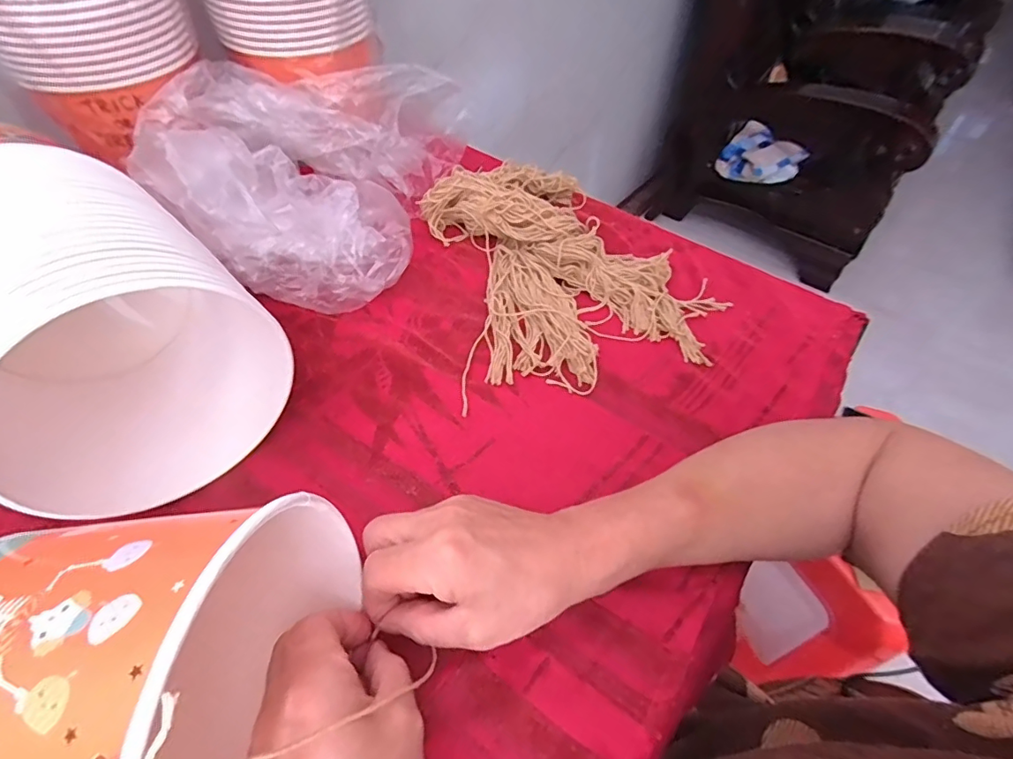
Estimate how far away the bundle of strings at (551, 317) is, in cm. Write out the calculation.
Opposite edges: (466, 360), (730, 305)
Actual span ~ 26.6 cm
Span in pixels = sqrt((730 - 466)**2 + (360 - 305)**2) = 270 px
Focal length ~ 500 px
Depth = focal length * actual span / span in pixels = 500 * 26.6 / 270 = 49.3 cm
